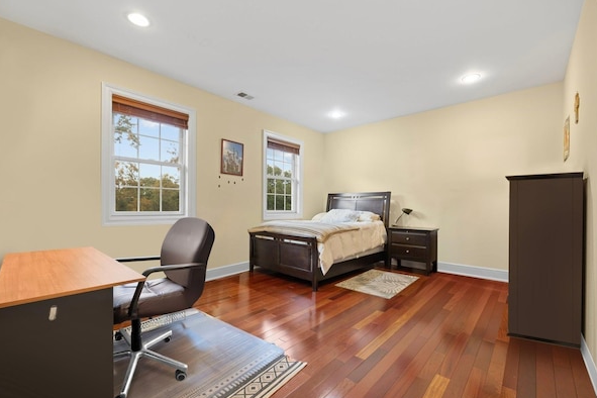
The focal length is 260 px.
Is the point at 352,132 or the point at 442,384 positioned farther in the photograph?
the point at 352,132

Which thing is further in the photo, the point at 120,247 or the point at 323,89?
the point at 323,89

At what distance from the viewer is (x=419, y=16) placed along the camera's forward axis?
222cm

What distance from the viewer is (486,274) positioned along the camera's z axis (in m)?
3.71

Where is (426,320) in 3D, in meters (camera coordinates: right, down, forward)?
(1.22, 1.15, 2.39)

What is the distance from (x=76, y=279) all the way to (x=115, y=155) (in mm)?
2315

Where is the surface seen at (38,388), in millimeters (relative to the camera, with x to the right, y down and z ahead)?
(-978, 716, 980)

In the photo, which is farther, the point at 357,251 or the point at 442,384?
the point at 357,251

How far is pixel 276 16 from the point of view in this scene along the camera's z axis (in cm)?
226

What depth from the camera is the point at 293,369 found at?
169 centimetres

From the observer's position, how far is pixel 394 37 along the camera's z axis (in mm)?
2500

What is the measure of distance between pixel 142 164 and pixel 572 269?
4333 millimetres

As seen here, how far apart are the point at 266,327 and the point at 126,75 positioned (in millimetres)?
3176

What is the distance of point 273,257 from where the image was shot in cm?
379

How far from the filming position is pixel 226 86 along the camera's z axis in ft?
11.9

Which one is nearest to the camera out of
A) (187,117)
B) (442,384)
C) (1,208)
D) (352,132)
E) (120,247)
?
(442,384)

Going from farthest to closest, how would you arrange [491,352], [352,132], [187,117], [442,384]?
[352,132] → [187,117] → [491,352] → [442,384]

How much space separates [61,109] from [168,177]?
1219 millimetres

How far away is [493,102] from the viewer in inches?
148

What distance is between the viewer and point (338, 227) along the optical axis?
356cm

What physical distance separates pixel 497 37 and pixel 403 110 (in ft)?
6.38

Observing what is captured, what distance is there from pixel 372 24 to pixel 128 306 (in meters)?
2.86

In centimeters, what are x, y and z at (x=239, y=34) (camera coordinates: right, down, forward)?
(-55, -155, 251)
